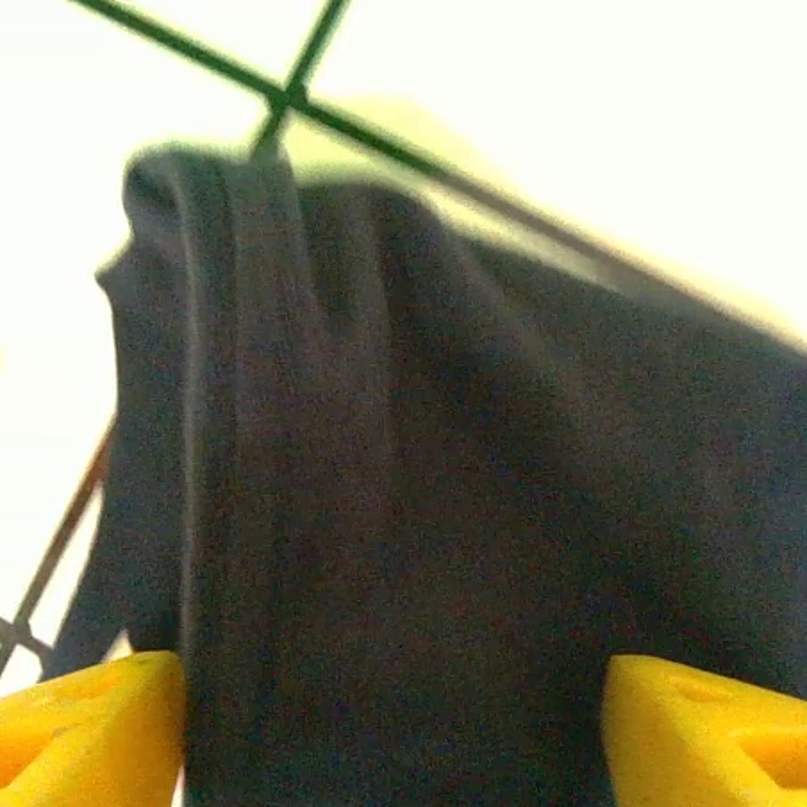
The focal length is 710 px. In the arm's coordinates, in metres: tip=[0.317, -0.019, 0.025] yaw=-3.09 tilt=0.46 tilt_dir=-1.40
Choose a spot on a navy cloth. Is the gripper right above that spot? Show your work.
Navy cloth: pixel (443, 472)
Where the gripper would land: (397, 658)
Gap right in the picture: about 0.006 m
Gap up in the picture: about 0.028 m
Picture right, in the arm's axes = (cos(yaw), sin(yaw)) = (cos(-3.09), sin(-3.09)) = (-0.999, -0.052)
Picture up, in the arm's axes = (-sin(yaw), cos(yaw)) = (0.052, -0.999)
Move = gap right * picture right + gap up * picture up = 0.006 * (-0.999, -0.052) + 0.028 * (0.052, -0.999) = (-0.005, -0.028) m
Target = tip + move = (0.317, -0.019) + (-0.005, -0.028) = (0.312, -0.047) m
Length of the move = sqrt((-0.005)^2 + (-0.028)^2) = 0.028 m
Lined up (within 0.02 m)? 0.028 >= 0.02, so no
